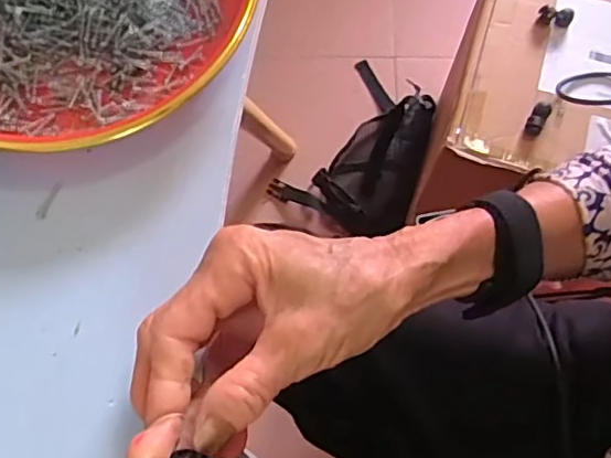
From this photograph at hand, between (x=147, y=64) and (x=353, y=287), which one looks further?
(x=147, y=64)

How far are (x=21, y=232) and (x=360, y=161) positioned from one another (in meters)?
0.81

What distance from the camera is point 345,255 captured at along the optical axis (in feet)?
0.87

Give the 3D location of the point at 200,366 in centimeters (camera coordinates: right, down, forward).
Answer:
(-5.0, 6.6, 30.3)

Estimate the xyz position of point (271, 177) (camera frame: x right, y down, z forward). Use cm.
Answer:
(-5.8, -9.0, 109.3)

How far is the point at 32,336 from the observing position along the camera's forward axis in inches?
12.80

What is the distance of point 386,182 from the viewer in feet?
3.61

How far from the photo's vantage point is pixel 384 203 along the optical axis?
3.499 ft

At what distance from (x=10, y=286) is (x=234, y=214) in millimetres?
759

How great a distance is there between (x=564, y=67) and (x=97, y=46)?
1.624ft

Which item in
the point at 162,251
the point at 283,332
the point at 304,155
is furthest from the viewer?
the point at 304,155

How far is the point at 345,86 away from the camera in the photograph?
1158 mm

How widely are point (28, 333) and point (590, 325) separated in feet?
1.22

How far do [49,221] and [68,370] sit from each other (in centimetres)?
7.9

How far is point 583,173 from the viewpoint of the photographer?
0.33 metres

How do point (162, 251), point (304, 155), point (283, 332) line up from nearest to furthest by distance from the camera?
point (283, 332)
point (162, 251)
point (304, 155)

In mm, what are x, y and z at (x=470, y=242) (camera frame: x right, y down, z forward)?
(76, 6, 288)

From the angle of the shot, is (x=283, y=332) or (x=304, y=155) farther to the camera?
(x=304, y=155)

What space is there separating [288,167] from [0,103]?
0.78 meters

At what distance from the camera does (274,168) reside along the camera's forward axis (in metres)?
1.09

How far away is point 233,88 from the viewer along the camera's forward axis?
1.175 feet

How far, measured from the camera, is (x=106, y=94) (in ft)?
1.14

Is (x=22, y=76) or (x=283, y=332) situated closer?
(x=283, y=332)
